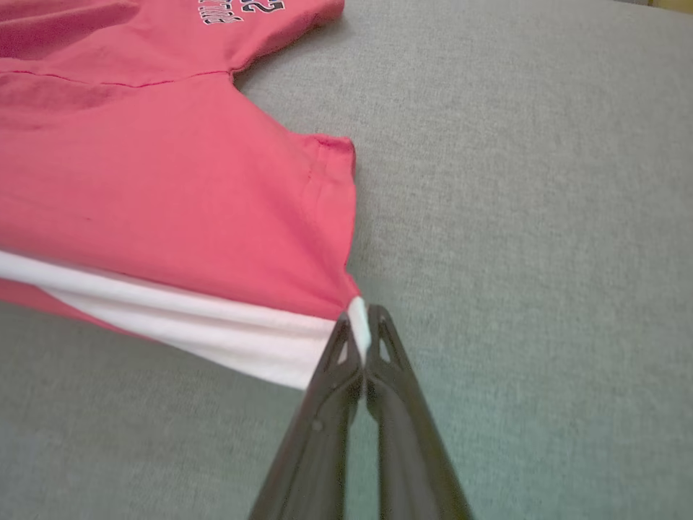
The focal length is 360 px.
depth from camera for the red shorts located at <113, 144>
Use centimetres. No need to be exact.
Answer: Around 20 cm
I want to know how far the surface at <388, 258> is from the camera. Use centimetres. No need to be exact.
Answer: Around 18 cm
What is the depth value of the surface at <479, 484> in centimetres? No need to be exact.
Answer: Around 14 cm
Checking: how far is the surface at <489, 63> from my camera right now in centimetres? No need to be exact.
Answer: Around 24 cm
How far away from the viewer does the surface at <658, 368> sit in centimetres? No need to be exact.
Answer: Around 15 cm
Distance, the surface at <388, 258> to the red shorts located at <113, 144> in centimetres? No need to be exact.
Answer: Around 16 cm
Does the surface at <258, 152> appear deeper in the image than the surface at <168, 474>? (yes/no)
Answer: Yes
